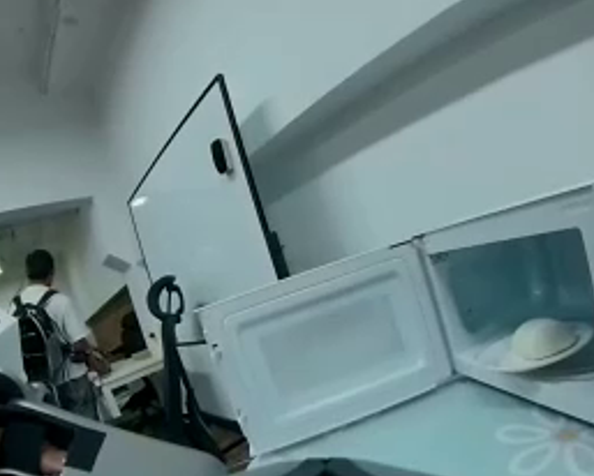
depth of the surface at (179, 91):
68.0 in.
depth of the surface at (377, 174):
44.2 in.
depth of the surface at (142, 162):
88.9 in.
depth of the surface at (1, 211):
93.4 in.
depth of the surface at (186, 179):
56.6 in.
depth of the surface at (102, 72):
106.3 in.
